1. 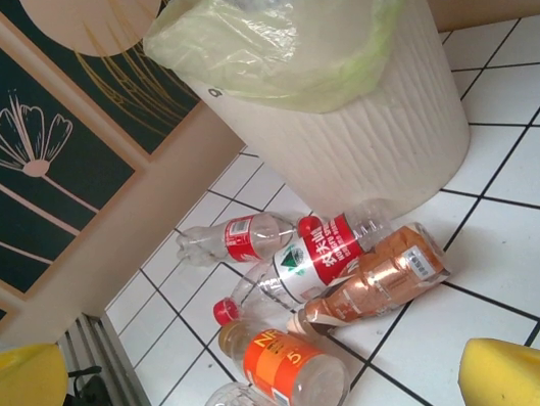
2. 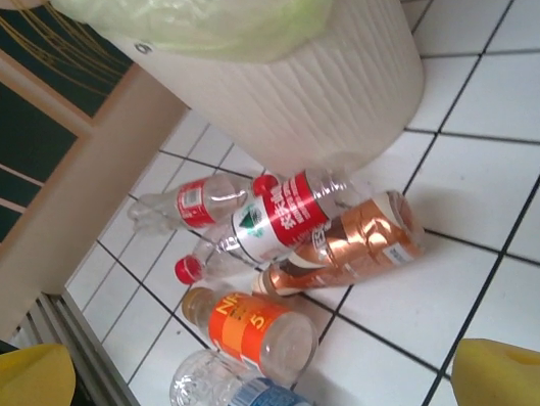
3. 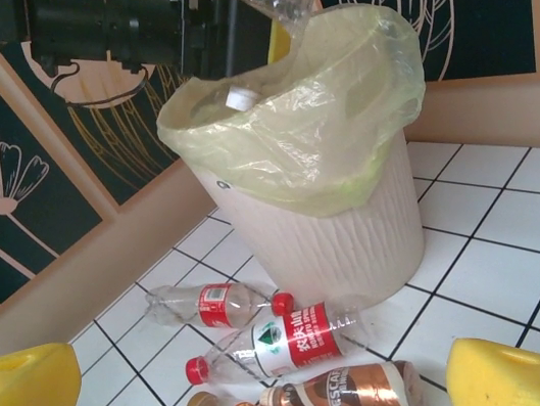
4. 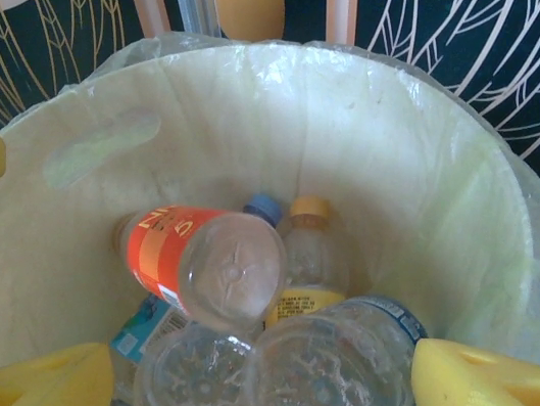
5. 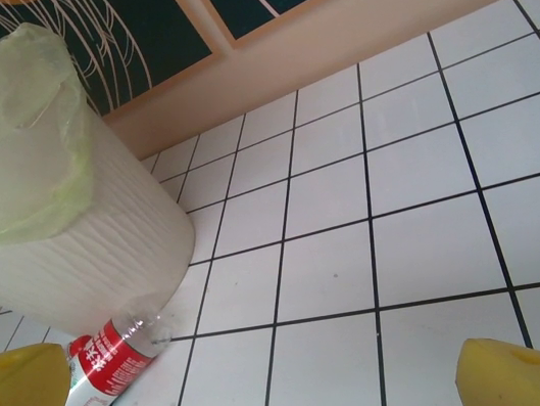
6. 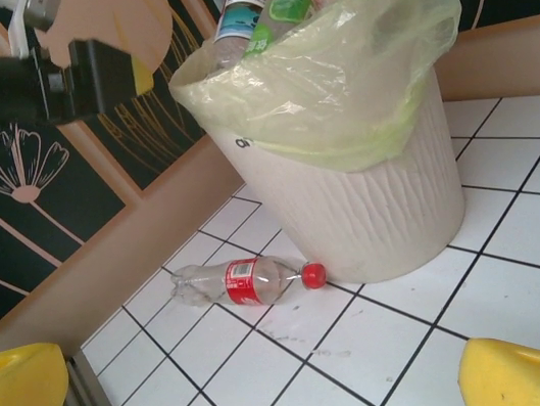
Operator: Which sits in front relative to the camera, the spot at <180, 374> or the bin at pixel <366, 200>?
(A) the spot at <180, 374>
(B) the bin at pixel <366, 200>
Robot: B
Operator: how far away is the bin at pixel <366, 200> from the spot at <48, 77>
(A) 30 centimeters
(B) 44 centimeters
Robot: A
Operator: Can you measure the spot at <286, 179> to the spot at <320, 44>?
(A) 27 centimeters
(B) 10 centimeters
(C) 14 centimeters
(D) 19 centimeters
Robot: C
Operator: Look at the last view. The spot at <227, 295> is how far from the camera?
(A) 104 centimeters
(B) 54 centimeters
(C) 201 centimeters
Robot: B
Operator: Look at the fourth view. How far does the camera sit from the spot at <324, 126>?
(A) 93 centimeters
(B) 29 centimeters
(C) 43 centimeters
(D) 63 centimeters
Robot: B
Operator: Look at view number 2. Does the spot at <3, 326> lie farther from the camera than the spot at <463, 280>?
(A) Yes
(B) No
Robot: A
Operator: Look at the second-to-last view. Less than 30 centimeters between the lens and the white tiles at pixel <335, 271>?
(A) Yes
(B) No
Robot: B
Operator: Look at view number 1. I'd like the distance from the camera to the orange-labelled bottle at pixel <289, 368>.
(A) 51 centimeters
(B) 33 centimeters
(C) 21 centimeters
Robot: B
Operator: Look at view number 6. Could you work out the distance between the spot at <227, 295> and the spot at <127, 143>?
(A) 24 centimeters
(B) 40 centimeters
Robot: B
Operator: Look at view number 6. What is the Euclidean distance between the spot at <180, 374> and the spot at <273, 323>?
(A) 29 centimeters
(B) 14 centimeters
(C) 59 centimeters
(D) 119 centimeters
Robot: B
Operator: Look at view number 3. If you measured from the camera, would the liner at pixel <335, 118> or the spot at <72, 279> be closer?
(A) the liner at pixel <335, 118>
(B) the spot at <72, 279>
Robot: A
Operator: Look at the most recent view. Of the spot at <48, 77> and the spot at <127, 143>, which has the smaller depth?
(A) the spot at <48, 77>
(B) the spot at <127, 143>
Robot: A
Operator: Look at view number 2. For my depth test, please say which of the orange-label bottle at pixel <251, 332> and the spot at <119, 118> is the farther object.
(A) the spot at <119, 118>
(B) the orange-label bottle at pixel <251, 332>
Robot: A
